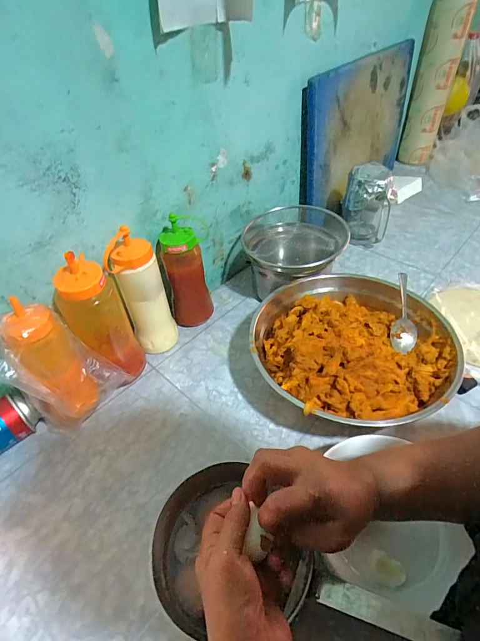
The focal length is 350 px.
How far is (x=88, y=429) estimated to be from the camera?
512mm

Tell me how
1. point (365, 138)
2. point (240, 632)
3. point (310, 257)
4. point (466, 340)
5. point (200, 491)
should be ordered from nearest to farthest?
1. point (240, 632)
2. point (200, 491)
3. point (466, 340)
4. point (310, 257)
5. point (365, 138)

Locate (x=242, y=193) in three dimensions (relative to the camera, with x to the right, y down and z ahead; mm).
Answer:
(6, -251, 689)

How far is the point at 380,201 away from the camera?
0.74 metres

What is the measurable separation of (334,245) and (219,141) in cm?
27.1

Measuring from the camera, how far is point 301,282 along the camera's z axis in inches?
24.08

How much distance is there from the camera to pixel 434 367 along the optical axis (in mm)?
492

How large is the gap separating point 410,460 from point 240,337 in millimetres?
355

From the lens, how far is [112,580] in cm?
37.7

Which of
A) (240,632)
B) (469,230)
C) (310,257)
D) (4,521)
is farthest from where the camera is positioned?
(469,230)

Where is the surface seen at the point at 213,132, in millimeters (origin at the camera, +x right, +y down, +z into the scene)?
(-43, -302, 562)

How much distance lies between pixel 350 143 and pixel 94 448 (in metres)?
0.87

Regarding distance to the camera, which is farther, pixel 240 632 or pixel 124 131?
pixel 124 131

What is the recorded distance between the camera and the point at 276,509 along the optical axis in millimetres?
272

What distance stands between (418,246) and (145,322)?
63.2 cm

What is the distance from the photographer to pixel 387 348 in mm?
518

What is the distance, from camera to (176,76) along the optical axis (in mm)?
474

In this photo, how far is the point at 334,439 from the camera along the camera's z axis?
482 mm

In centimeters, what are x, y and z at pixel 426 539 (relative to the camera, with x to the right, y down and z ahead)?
(19.6, 23.0, 36.7)

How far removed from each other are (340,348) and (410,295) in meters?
0.19

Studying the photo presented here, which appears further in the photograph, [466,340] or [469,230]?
[469,230]

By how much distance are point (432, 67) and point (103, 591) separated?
1.27m
